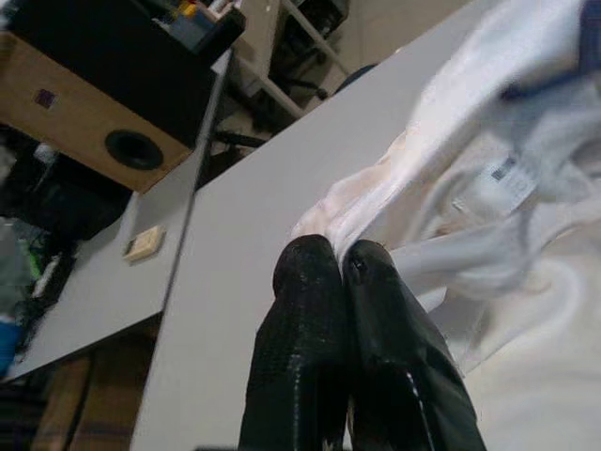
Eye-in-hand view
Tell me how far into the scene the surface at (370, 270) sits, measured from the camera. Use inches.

2.9 inches

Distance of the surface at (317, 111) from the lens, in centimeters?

50.7 centimeters

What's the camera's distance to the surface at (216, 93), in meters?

0.836 meters

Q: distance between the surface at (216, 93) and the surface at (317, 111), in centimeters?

41.2 centimeters

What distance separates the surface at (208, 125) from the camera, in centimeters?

77.7 centimeters

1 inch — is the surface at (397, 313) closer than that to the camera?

No

